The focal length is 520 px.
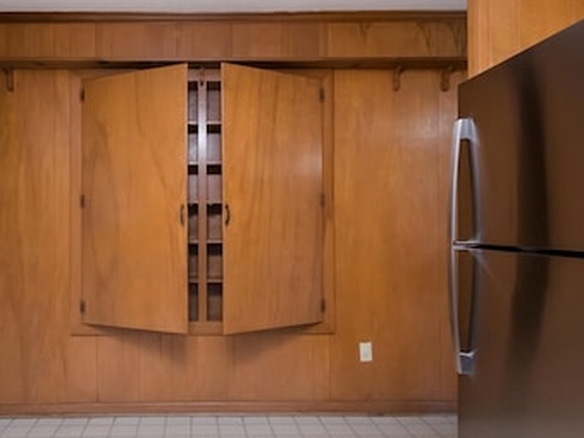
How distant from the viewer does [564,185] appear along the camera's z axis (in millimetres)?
1368

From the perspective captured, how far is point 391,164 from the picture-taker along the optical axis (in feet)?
11.4

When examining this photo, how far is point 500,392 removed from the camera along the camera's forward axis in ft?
5.41

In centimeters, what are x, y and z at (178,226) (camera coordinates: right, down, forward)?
(-67, 5, 296)

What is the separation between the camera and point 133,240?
9.78ft

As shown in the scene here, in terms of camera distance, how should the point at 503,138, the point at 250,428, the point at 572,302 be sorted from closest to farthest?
the point at 572,302 → the point at 503,138 → the point at 250,428

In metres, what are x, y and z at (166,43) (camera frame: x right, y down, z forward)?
(-0.77, -1.05, 3.08)

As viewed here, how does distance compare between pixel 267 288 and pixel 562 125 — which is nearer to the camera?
pixel 562 125

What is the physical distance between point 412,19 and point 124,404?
2946mm

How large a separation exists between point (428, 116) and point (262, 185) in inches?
47.5

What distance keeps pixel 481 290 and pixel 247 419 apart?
2.00 meters

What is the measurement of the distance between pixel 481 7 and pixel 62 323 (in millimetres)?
2771

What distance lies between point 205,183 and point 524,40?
1.78 metres

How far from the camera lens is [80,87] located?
314 cm

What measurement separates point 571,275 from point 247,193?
6.49 feet

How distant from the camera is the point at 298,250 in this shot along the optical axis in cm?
321

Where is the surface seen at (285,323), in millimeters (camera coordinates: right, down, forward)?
(-57, 627, 3155)

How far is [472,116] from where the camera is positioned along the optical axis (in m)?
1.77

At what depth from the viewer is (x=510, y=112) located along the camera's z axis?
5.17 ft

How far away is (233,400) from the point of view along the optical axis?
327 centimetres

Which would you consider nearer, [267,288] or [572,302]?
[572,302]

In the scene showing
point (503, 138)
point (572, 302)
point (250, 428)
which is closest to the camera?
point (572, 302)
